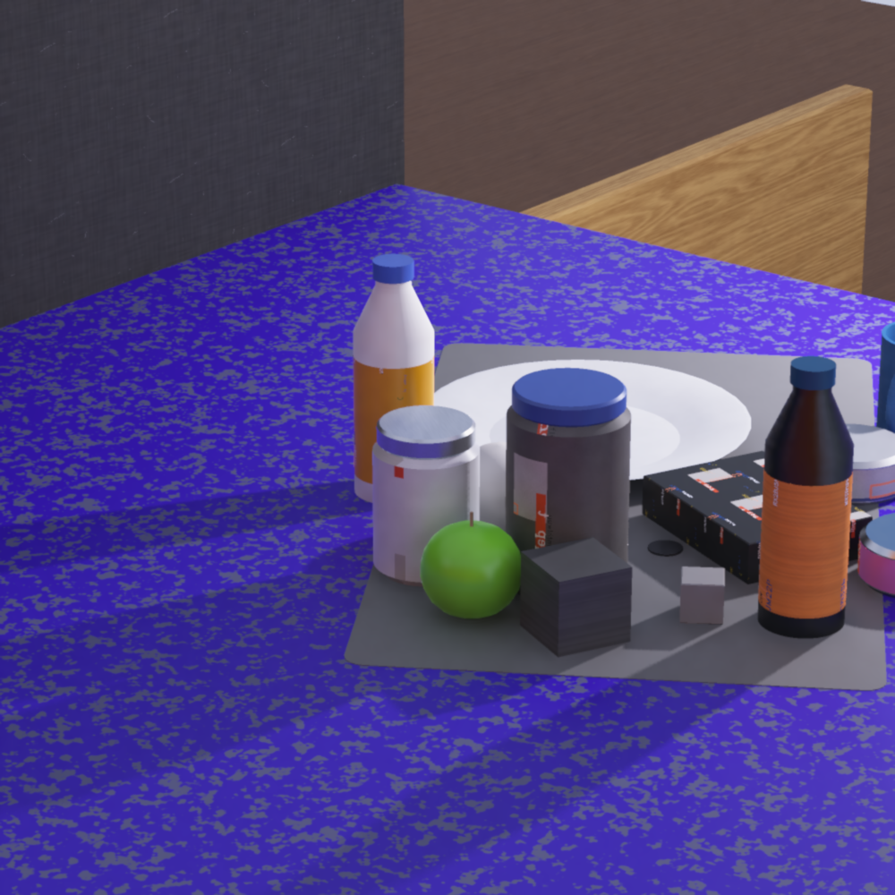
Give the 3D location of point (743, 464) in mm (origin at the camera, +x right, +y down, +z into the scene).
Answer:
(218, 12, 2289)

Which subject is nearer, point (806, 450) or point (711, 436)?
point (806, 450)

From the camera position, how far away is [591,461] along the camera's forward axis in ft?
6.845

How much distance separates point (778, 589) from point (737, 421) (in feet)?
1.141

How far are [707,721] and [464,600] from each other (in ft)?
0.662

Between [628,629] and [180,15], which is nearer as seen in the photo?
[628,629]

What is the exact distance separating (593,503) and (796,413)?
0.509 feet

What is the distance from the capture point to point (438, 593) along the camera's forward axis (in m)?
2.090

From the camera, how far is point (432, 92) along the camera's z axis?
6.575 metres

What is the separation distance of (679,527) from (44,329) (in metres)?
0.678

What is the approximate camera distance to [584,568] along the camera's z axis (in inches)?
80.99

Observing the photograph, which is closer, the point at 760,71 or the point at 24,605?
the point at 24,605

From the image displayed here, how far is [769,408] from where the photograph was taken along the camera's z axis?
8.138 feet

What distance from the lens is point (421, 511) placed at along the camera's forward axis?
2.134 meters

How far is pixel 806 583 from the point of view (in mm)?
2070

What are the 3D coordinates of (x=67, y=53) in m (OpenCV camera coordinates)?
(-0.323, -0.335, 2.640)

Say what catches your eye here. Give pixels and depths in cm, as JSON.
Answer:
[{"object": "jar", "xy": [567, 460], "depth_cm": 208.4}, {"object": "bottle", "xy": [388, 359], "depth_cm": 225.3}]

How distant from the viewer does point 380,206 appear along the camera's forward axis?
2976 millimetres
